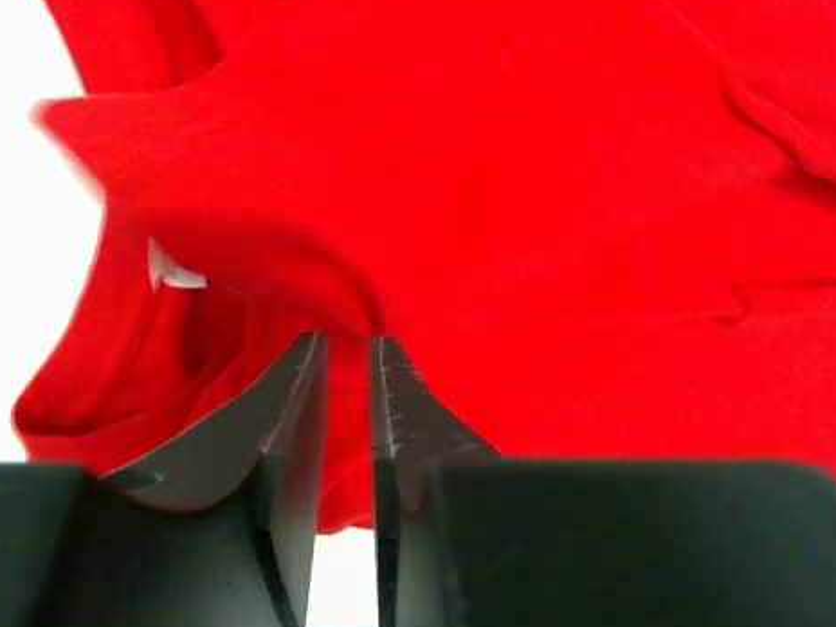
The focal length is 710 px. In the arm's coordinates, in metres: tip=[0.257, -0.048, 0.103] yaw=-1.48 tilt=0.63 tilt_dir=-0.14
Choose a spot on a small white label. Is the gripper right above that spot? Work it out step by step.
Small white label: at (175, 269)
Going straight down, the gripper lands at: (319, 263)
Gap right in the image ~ -0.044 m
Gap up in the image ~ -0.003 m
Image right, in the arm's axes = (cos(yaw), sin(yaw)) = (cos(-1.48), sin(-1.48)) = (0.091, -0.996)
Image up, in the arm's axes = (-sin(yaw), cos(yaw)) = (0.996, 0.091)
Move = gap right * image right + gap up * image up = -0.044 * (0.091, -0.996) + (-0.003) * (0.996, 0.091) = (-0.007, 0.044) m
New position = tip + move = (0.257, -0.048) + (-0.007, 0.044) = (0.250, -0.004) m
Distance to move = sqrt((-0.007)**2 + 0.044**2) = 0.045 m
Lined up (within 0.02 m)? 0.045 >= 0.02, so no
